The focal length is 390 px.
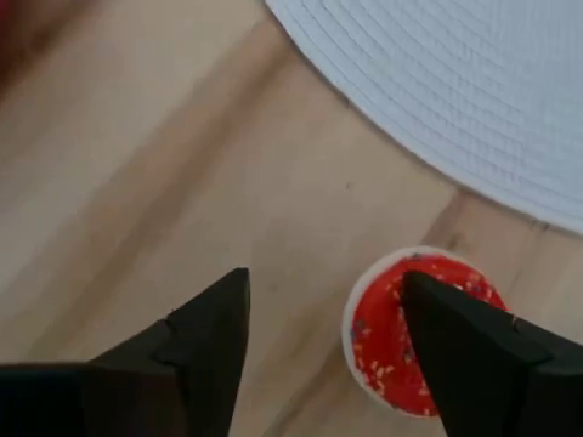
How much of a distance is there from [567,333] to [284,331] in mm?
98

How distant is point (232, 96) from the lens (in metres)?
0.135

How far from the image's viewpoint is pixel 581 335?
0.134m

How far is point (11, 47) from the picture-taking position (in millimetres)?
131

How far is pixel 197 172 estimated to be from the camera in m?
0.131

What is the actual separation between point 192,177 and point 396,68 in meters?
0.080

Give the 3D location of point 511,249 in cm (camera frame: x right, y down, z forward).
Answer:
(7.7, 1.1, 13.6)

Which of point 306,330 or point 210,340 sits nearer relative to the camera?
point 210,340

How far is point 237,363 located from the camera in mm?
90

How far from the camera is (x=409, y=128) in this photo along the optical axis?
136 mm

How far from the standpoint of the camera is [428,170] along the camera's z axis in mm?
137

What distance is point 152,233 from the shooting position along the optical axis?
5.04 inches

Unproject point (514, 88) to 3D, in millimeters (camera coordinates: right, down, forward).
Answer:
(80, -47, 141)

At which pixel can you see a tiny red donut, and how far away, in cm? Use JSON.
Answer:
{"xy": [383, 342], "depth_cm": 10.8}

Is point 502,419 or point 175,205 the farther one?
point 175,205

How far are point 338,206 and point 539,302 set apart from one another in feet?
0.255

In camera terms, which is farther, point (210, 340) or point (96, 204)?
point (96, 204)

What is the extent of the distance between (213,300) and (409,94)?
0.327ft
